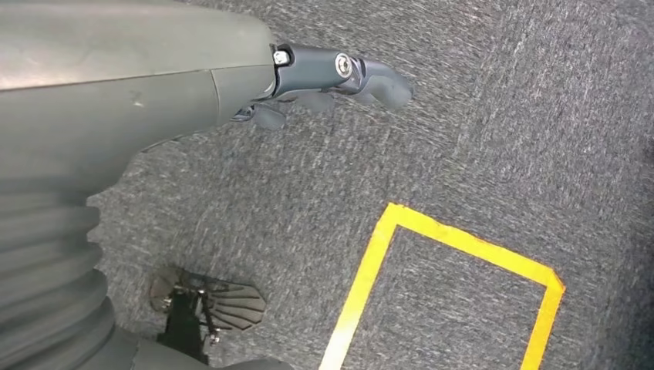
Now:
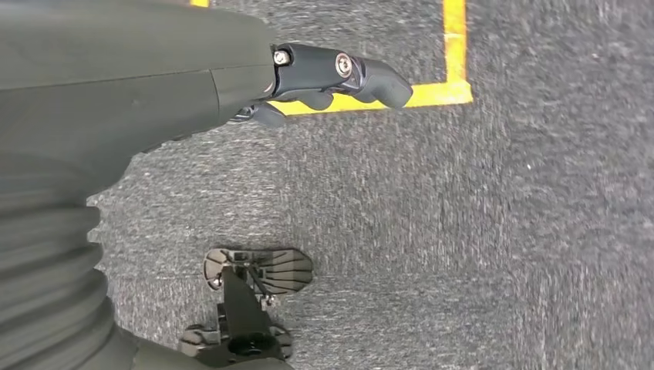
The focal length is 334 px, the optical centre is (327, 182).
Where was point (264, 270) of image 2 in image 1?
[216, 301]
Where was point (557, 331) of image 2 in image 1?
out of view
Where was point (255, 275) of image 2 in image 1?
[205, 305]
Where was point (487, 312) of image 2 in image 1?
out of view
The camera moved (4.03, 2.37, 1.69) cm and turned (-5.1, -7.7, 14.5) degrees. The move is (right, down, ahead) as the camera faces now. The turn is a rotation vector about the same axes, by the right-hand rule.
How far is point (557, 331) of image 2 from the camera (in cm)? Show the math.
Match in image 1: out of view, so can't triangulate
Depth by eye: about 49.9 cm
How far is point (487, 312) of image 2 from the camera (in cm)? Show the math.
Match in image 1: out of view, so can't triangulate
Depth by eye: about 50.5 cm
